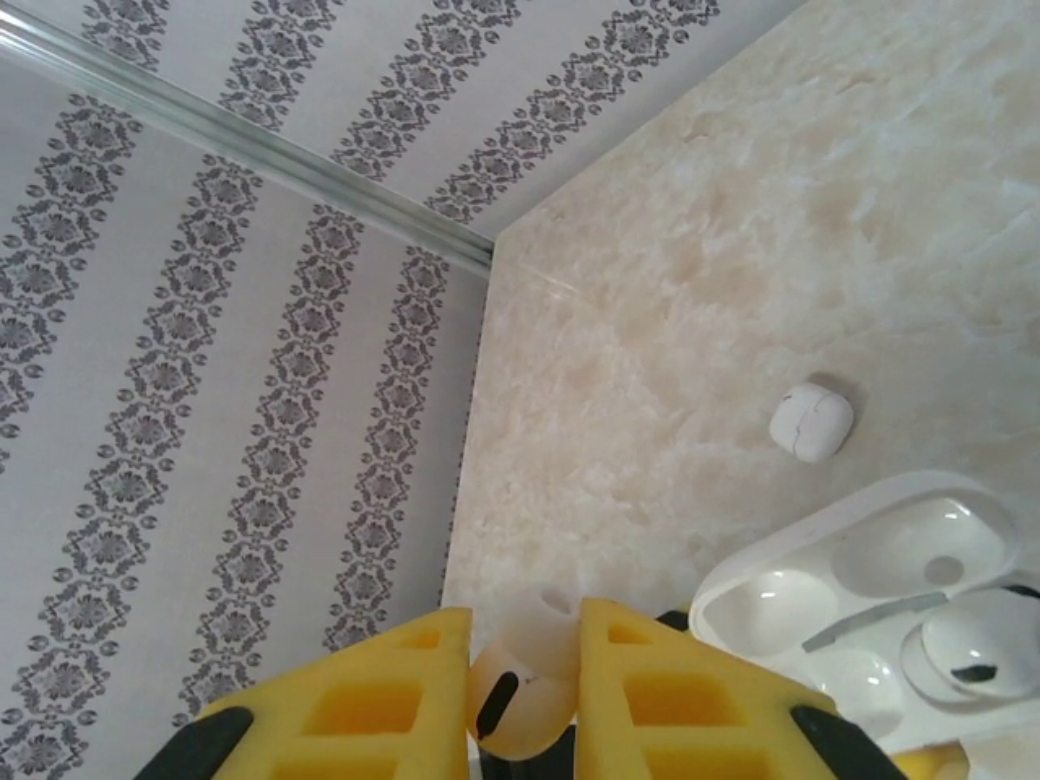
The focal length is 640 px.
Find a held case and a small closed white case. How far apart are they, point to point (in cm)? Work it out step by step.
Held case: at (862, 602), depth ≈ 11.3 cm
Small closed white case: at (811, 421), depth ≈ 38.6 cm
Difference across the image ≈ 11.8 cm
Depth difference = 38.6 - 11.3 = 27.3 cm
Straight-line distance = √(difference across the image² + depth difference²) = √(11.8² + 27.3²) = 29.7 cm
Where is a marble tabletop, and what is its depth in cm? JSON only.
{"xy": [732, 244], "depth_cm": 51.4}
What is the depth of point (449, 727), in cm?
6.2
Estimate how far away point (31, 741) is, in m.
0.55
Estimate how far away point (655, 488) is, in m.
0.51
